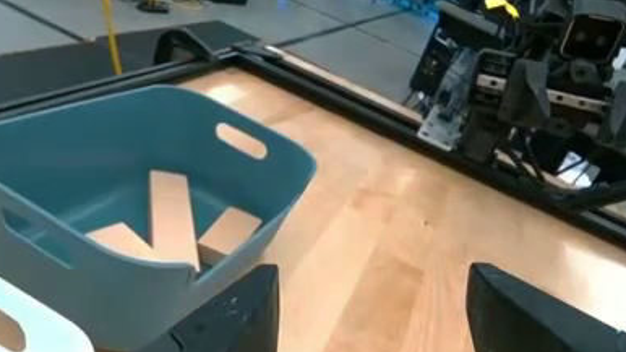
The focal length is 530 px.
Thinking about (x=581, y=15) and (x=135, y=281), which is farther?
(x=581, y=15)

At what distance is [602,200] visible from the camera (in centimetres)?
67.2

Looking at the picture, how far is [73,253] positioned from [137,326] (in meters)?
0.051

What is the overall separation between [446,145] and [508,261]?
0.234 meters

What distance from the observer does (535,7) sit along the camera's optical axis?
2.057ft

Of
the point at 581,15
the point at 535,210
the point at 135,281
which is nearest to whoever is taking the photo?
the point at 135,281

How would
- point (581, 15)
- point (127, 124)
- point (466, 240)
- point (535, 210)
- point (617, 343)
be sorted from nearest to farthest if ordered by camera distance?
1. point (617, 343)
2. point (127, 124)
3. point (581, 15)
4. point (466, 240)
5. point (535, 210)

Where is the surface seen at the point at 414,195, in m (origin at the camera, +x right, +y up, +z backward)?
(0.116, -0.023, -0.599)

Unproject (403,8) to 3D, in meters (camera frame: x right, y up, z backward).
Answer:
(0.908, 1.681, -5.376)

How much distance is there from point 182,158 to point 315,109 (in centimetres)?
32.5

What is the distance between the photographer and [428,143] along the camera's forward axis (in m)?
0.720

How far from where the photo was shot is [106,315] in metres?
0.260

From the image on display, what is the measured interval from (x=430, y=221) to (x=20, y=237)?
40.2cm

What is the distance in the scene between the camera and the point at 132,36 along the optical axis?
3.340 metres

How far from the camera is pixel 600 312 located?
1.672 feet

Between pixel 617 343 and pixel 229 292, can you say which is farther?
pixel 229 292

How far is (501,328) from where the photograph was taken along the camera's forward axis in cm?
8.6

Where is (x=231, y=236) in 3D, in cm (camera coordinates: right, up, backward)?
(-6.0, -4.4, -38.5)

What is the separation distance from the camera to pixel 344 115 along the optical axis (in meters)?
0.751

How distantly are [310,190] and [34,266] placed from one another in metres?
0.297

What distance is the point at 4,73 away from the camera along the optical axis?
7.840ft

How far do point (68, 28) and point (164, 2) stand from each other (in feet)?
3.592
